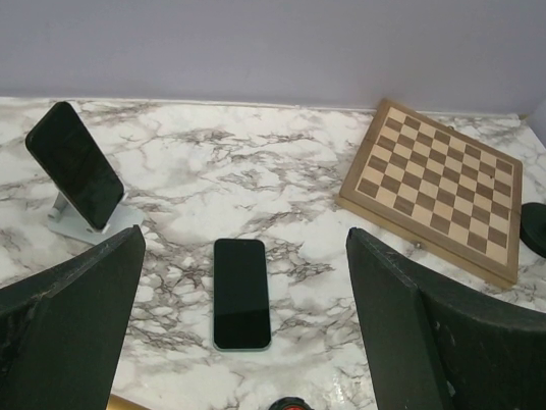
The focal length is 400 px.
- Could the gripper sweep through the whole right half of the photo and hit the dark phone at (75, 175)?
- no
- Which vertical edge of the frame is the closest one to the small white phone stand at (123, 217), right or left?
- left
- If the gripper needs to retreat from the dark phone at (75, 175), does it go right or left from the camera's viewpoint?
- right
